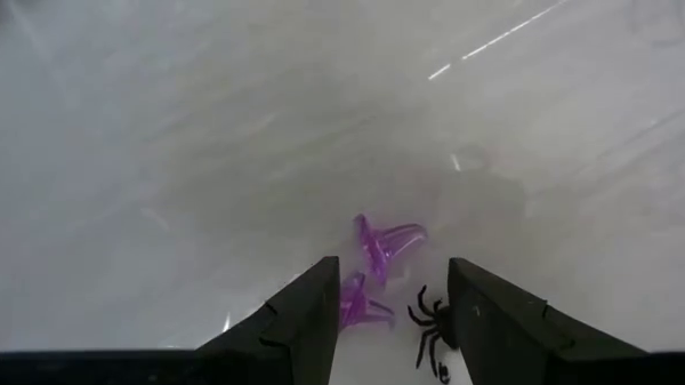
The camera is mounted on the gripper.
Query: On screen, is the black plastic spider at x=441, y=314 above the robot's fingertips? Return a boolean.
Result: false
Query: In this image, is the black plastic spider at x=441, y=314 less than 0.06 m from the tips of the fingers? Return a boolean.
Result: true
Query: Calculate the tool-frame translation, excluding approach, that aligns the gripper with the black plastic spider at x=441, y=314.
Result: 0.017 m right, then 0.023 m down
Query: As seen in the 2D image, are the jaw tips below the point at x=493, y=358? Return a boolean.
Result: false
